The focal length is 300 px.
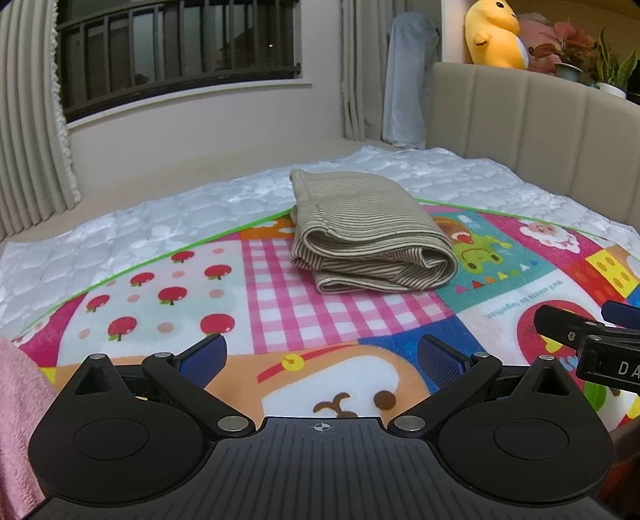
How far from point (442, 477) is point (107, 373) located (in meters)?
0.093

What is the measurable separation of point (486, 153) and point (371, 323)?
0.793 meters

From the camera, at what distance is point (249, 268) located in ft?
1.038

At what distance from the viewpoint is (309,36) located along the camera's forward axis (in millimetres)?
1293

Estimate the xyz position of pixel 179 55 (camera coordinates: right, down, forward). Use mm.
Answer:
(-707, -1035, 1091)

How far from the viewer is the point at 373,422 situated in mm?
63

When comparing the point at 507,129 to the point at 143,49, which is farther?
the point at 143,49

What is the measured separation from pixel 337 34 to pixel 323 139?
2.188ft

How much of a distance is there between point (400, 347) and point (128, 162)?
57.07 inches

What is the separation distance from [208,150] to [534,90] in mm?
1397

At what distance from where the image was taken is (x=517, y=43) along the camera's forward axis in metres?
0.648

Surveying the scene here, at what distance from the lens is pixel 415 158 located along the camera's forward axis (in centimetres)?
75.5

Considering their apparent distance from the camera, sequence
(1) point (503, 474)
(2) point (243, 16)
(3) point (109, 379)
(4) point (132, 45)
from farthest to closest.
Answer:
(2) point (243, 16) > (4) point (132, 45) > (3) point (109, 379) > (1) point (503, 474)

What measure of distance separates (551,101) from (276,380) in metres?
0.893

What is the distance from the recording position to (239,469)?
0.047 metres

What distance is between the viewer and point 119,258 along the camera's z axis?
362mm

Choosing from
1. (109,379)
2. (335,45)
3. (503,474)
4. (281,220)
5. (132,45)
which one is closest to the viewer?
(503,474)

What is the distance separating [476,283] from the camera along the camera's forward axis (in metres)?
0.300

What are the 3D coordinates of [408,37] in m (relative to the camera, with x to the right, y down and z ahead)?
(0.472, -1.241, 1.238)

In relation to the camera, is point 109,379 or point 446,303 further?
point 446,303

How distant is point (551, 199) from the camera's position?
21.93 inches

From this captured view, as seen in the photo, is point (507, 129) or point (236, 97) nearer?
point (507, 129)

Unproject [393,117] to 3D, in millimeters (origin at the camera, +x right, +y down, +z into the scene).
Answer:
(399, -823, 1507)
